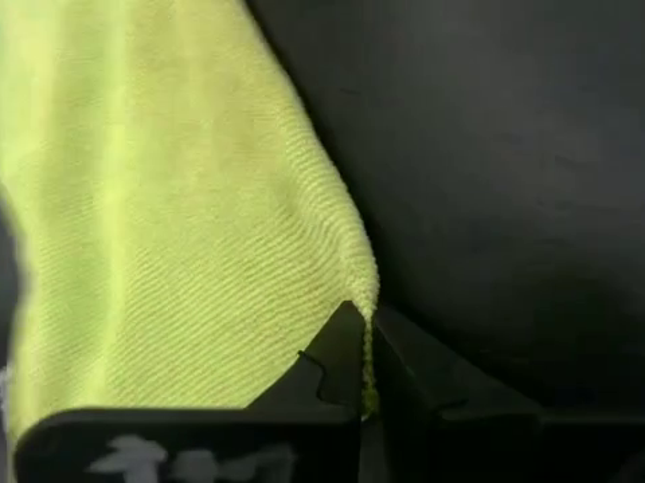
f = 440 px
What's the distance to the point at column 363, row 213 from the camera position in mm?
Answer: 105
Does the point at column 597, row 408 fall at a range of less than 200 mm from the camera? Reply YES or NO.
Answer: YES
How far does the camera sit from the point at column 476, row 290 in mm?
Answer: 91
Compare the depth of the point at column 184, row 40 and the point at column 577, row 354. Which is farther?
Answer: point at column 184, row 40
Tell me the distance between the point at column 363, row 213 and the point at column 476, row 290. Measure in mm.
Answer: 32
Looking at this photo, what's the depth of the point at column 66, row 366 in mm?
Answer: 139
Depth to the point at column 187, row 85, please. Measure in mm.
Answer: 136
